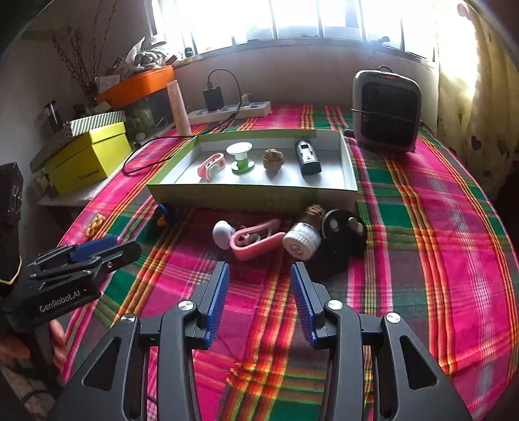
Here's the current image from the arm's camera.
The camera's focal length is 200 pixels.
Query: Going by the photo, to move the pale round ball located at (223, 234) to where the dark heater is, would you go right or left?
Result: right
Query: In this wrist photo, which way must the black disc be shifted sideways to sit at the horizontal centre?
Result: left
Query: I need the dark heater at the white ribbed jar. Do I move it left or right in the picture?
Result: left
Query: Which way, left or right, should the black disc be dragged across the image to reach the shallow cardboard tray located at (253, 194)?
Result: left
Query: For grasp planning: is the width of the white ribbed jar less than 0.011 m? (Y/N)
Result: N
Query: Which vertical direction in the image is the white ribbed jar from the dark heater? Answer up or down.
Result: down
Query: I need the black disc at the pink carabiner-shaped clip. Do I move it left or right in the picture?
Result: left
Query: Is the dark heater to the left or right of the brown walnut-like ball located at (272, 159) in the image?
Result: right
